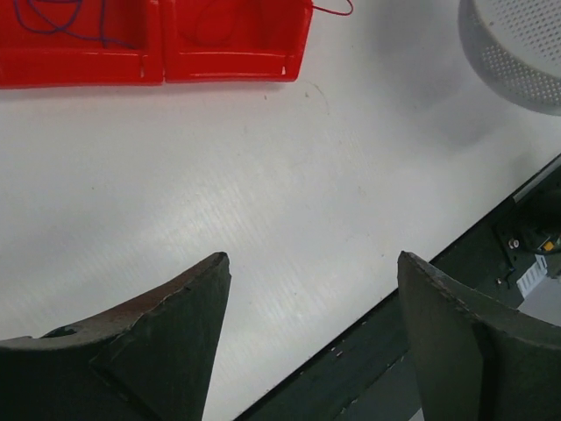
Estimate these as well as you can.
<question>what's the real distance the spot at (548, 198) to the spot at (504, 281)
Use a full sentence.</question>
<answer>In the real scene, the spot at (548, 198) and the spot at (504, 281) are separated by 13 centimetres, point to point.</answer>
<question>what's the real distance the spot at (16, 34) to the spot at (516, 262)
Use a full sentence.</question>
<answer>In the real scene, the spot at (16, 34) and the spot at (516, 262) are separated by 58 centimetres, point to point.</answer>
<question>what's the real distance the spot at (519, 319) to the spot at (396, 245)
Use a full sentence.</question>
<answer>In the real scene, the spot at (519, 319) and the spot at (396, 245) are separated by 35 centimetres, point to point.</answer>
<question>How far back from the lens is the spot at (396, 245)? Use a full sentence.</question>
<answer>The camera sees the spot at (396, 245) at a depth of 42 centimetres.</answer>
